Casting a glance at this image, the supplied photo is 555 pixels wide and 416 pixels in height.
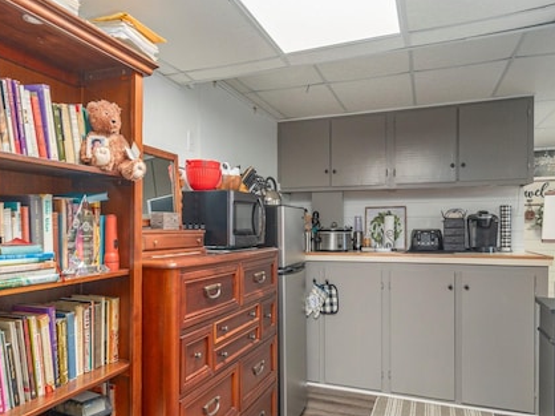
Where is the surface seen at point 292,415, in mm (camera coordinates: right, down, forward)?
(99, 1409, 2688)

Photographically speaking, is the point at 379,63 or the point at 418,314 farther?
the point at 418,314

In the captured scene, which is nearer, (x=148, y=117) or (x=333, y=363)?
(x=148, y=117)

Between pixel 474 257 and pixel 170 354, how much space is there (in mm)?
2486

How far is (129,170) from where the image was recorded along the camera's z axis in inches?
54.7

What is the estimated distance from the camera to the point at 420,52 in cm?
248

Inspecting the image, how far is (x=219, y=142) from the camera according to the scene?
2984 mm

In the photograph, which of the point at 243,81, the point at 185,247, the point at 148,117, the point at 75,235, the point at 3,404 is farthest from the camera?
the point at 243,81

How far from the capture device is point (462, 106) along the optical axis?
11.4 ft

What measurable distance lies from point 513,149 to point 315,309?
6.69 ft

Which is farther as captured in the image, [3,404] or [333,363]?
[333,363]

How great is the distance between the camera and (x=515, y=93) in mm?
3293

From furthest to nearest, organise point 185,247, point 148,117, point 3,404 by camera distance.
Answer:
1. point 148,117
2. point 185,247
3. point 3,404

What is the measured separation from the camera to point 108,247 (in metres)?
1.43

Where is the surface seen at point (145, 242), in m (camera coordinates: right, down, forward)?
(-0.54, 0.14, 1.62)

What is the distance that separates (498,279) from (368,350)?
1.13 meters

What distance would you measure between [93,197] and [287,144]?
9.00ft

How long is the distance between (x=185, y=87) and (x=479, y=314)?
2.68m

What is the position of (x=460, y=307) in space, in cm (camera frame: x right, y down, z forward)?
(139, 77, 314)

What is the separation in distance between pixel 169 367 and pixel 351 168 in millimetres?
2707

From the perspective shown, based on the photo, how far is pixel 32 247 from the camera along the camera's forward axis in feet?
3.67

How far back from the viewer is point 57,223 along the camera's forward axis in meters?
1.27

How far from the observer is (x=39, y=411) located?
1.07 m
